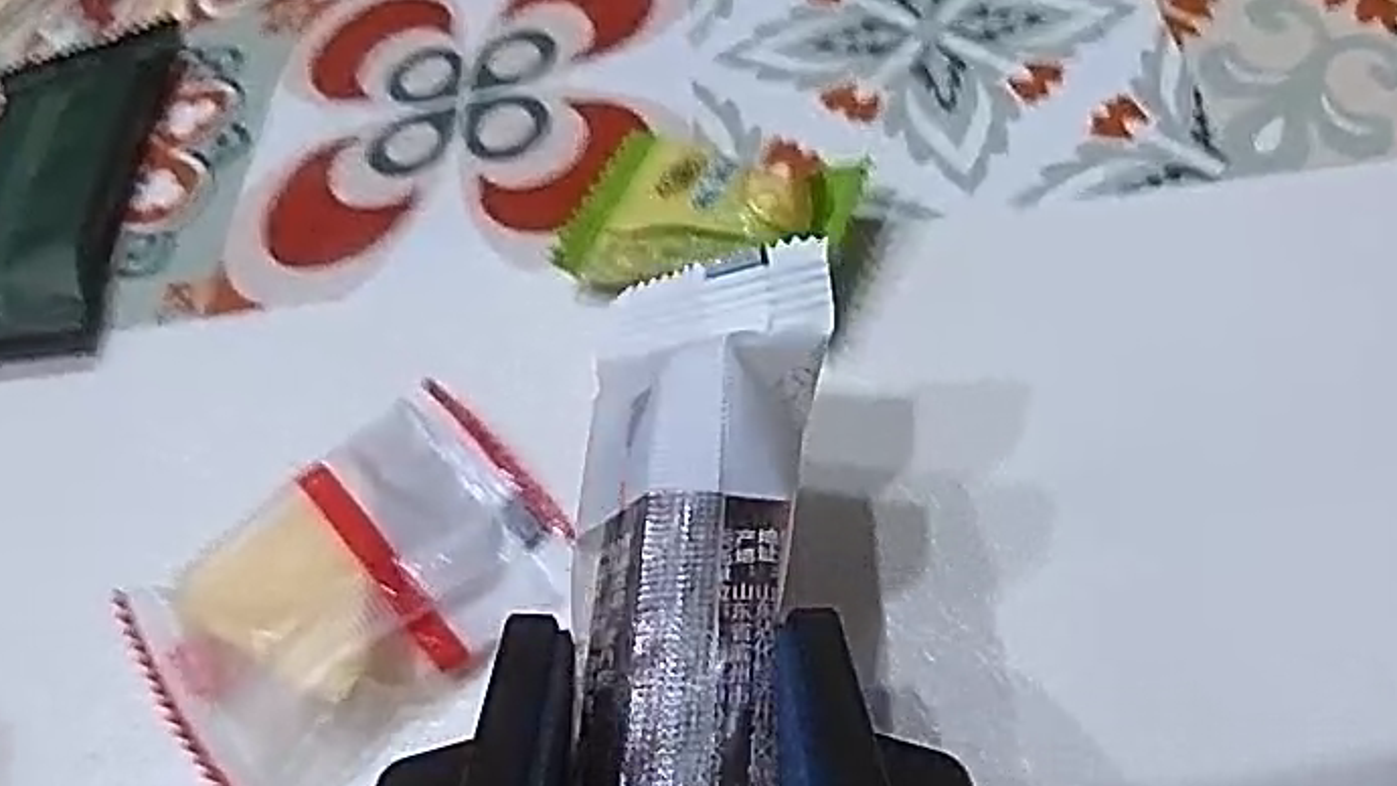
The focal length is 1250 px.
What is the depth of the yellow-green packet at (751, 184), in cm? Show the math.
Real span ≈ 4.9 cm
Opposite edges: (565, 223), (858, 163)
Span in pixels = √((858 − 565)² + (223 − 163)²) = 299 px
Distance = focal length × real span ÷ span in pixels = 1250 × 4.9 ÷ 299 = 20.5 cm
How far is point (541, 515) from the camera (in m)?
0.153
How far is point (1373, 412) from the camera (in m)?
0.160
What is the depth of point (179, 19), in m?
0.268
